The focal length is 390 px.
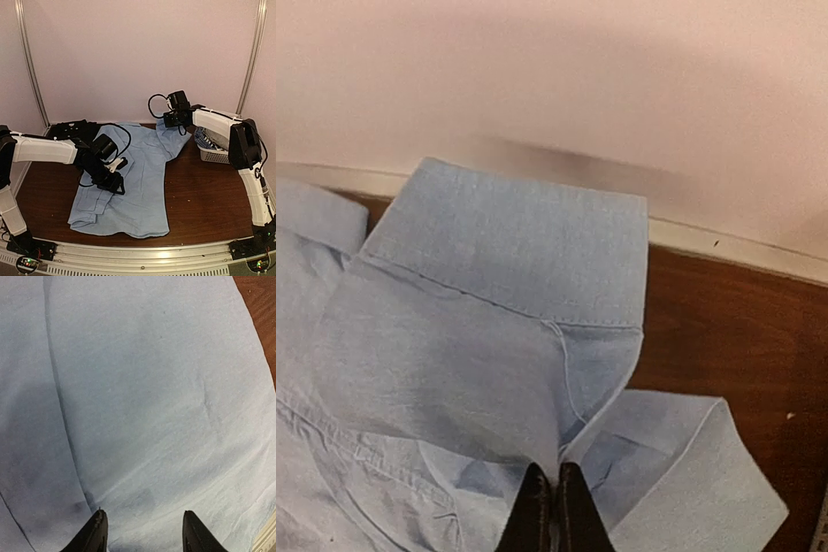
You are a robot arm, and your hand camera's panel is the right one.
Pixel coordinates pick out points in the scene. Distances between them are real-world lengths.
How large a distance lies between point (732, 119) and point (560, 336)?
0.15 meters

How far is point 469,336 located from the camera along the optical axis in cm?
14.6

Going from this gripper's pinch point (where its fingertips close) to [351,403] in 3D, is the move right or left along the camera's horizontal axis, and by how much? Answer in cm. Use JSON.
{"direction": "left", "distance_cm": 7.7}

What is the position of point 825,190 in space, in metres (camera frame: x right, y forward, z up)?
(0.184, 0.214, 0.057)

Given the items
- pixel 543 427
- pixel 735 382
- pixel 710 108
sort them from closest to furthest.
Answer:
pixel 543 427 < pixel 710 108 < pixel 735 382

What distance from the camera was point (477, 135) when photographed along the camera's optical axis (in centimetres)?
24.4

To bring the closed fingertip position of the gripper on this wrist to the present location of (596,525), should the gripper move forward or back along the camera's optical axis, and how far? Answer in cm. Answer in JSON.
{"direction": "back", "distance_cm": 2.9}

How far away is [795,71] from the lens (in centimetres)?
15.2

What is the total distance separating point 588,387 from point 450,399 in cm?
5.2

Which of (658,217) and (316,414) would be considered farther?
(658,217)

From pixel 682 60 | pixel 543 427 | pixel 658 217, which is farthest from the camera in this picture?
pixel 658 217

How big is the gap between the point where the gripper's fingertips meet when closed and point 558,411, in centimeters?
4.4

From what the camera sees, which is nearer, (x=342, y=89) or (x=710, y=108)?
(x=710, y=108)

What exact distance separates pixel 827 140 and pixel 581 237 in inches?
6.39

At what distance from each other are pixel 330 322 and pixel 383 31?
161 mm

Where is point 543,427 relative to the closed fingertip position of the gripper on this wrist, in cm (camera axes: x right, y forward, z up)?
(-0.3, 3.8, 0.1)

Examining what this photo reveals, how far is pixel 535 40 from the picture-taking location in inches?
6.89

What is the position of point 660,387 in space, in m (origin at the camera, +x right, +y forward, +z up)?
(0.062, 0.211, -0.064)

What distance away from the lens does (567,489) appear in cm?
7.7

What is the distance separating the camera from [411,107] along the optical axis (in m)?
0.23

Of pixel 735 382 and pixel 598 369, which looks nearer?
pixel 598 369

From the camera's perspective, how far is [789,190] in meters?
0.22

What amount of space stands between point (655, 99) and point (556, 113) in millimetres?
59

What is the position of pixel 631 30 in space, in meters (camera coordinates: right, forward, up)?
(0.039, 0.160, 0.118)

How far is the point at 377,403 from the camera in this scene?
130 millimetres

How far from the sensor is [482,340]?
0.15 m

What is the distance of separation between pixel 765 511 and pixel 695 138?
223 millimetres
